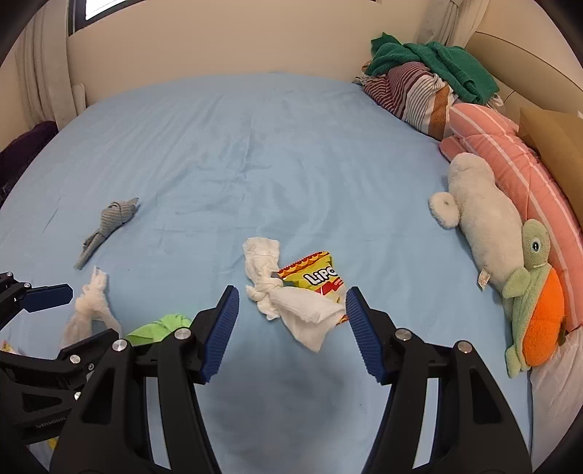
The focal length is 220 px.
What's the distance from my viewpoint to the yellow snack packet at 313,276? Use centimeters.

21.4 cm.

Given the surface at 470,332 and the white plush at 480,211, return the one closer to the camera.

The surface at 470,332.

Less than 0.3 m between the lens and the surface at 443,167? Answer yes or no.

No.

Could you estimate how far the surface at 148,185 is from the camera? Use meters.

0.299 m.

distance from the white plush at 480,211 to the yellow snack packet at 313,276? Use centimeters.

29.7 cm.

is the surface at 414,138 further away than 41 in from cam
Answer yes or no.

No.

